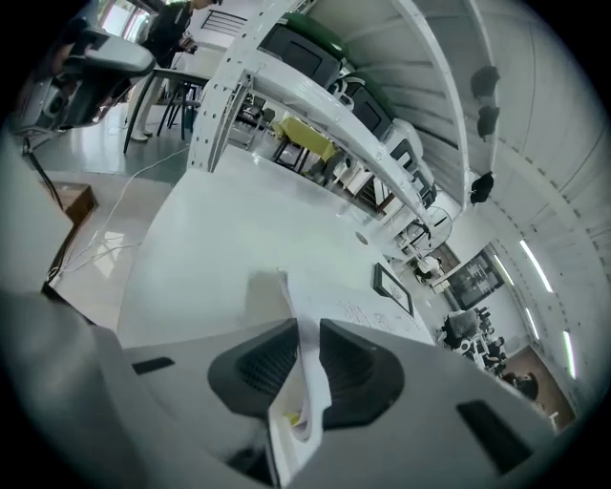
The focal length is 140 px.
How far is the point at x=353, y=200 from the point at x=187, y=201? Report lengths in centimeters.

386.8 centimeters

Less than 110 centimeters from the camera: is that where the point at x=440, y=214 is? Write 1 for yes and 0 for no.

0

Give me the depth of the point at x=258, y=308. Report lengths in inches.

5.8 inches

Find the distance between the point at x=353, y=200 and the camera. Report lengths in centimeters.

359.7 centimeters

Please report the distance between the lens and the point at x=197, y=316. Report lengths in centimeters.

10.6 centimeters

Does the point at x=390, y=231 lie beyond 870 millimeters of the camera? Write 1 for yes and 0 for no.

1

